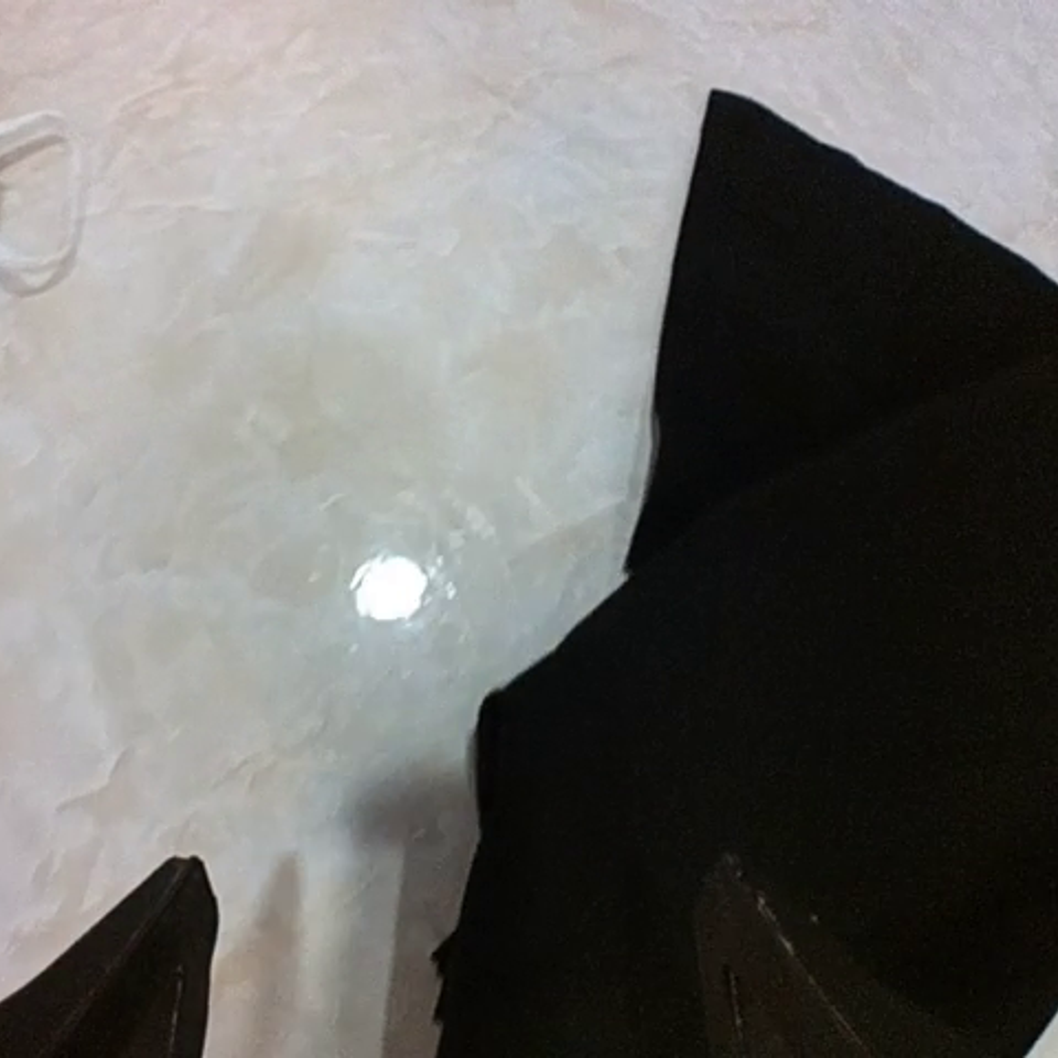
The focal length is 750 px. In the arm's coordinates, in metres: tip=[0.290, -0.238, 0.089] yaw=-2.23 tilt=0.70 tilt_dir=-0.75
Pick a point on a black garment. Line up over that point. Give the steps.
Black garment: pixel (867, 673)
Spot straight below the gripper: (429, 819)
Error right in the picture ≈ 0.110 m
Error up in the picture ≈ 0.032 m
Picture right, in the arm's axes = (cos(yaw), sin(yaw)) = (cos(-2.23), sin(-2.23)) = (-0.612, -0.790)
Picture up, in the arm's axes = (-sin(yaw), cos(yaw)) = (0.790, -0.612)
Move = error right · picture right + error up · picture up = 0.110 · (-0.612, -0.790) + 0.032 · (0.790, -0.612) = (-0.042, -0.106) m
Target = tip + move = (0.290, -0.238) + (-0.042, -0.106) = (0.248, -0.344) m
Length of the move = √((-0.042)² + (-0.106)²) = 0.114 m
Lined up before the move (within 0.02 m)? 0.114 ≥ 0.02, so no
